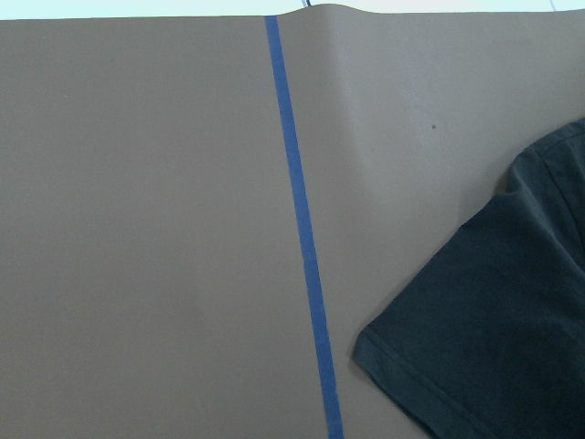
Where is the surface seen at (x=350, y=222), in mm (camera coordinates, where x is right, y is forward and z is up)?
(42, 313, -1)

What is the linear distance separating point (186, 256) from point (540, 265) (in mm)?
256

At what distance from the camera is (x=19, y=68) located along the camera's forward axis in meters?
0.315

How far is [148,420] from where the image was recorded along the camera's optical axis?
0.834 ft

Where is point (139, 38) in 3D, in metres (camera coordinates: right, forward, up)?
(-0.122, 0.337, 0.145)

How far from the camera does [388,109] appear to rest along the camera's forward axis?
1.144 ft

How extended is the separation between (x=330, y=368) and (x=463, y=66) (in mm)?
282

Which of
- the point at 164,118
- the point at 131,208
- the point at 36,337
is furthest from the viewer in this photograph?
the point at 164,118

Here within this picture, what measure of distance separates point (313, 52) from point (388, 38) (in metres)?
0.071

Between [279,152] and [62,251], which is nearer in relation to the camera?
[62,251]

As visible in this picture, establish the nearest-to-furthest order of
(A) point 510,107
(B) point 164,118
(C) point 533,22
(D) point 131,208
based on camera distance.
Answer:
(D) point 131,208
(B) point 164,118
(A) point 510,107
(C) point 533,22

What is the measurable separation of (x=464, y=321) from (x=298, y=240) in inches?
5.10

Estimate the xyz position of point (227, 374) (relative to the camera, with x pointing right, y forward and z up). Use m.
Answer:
(-0.041, 0.268, -0.096)

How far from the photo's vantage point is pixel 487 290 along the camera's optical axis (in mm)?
306

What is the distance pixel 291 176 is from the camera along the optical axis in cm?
31.8

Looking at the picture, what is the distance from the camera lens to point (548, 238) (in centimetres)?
31.4

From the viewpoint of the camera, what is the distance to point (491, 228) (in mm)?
319

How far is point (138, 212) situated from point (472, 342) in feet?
0.811

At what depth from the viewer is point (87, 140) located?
1.001 feet

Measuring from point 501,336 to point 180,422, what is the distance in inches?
8.71

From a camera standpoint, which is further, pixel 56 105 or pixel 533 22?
pixel 533 22

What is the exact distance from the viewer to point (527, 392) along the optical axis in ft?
0.940

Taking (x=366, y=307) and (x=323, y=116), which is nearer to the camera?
(x=366, y=307)
